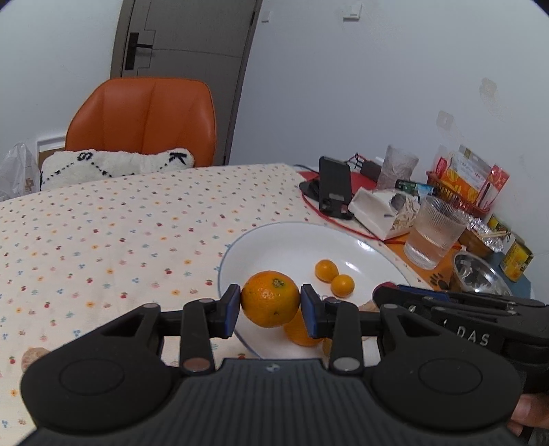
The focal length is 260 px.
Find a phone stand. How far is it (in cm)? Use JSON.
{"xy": [335, 189], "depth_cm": 43.4}
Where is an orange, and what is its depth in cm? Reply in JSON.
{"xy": [269, 298], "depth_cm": 14.0}
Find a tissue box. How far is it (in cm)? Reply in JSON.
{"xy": [381, 213], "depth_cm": 37.6}
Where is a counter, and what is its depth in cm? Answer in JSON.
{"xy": [103, 240], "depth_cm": 25.7}
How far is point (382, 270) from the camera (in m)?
0.280
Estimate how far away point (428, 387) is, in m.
0.044
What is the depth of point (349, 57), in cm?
85.9
